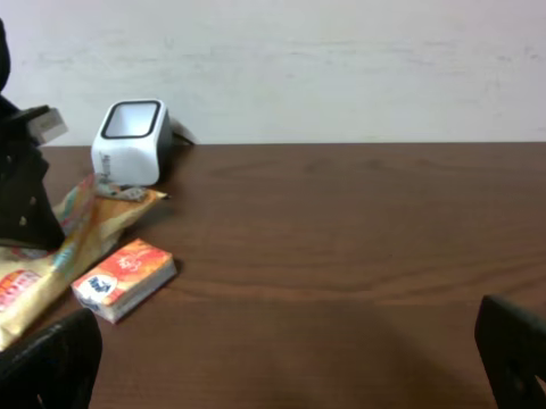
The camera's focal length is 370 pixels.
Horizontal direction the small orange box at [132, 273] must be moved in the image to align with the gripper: right.
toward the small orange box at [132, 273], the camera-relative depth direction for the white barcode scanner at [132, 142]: closer
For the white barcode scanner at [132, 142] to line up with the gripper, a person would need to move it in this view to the right.
